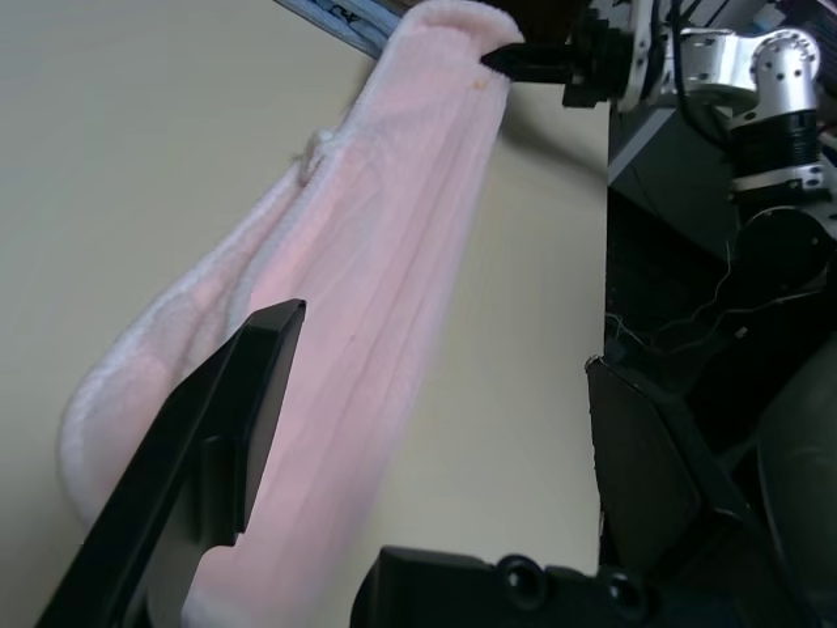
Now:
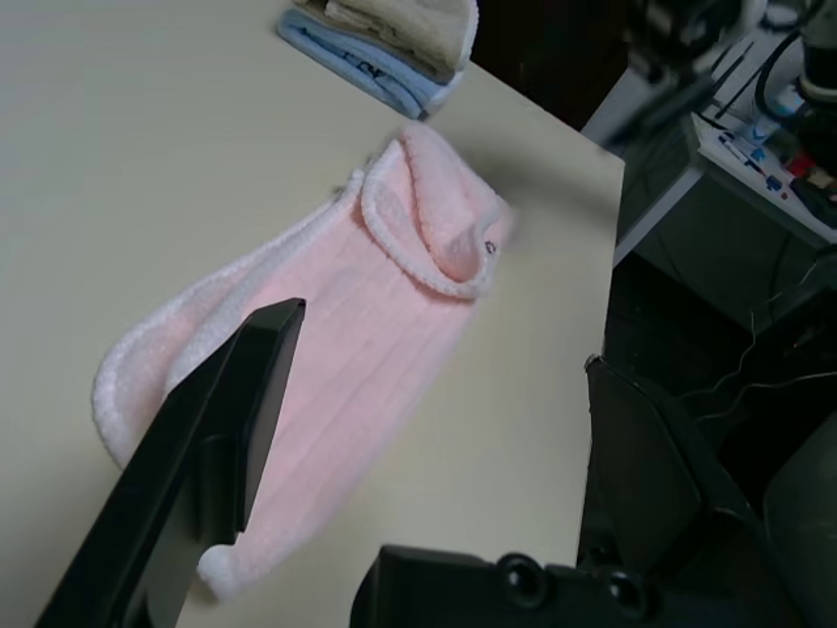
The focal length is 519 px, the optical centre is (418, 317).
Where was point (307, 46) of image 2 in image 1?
out of view
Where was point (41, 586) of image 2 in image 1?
hidden
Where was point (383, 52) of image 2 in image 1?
out of view
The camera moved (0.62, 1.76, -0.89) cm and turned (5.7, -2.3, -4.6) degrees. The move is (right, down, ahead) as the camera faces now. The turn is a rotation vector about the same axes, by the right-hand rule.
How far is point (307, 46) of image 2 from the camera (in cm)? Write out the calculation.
Match in image 1: out of view, so can't triangulate
Depth by eye: about 46.5 cm
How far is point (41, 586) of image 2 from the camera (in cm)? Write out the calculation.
Match in image 1: hidden, so can't triangulate
Depth by eye: about 16.4 cm
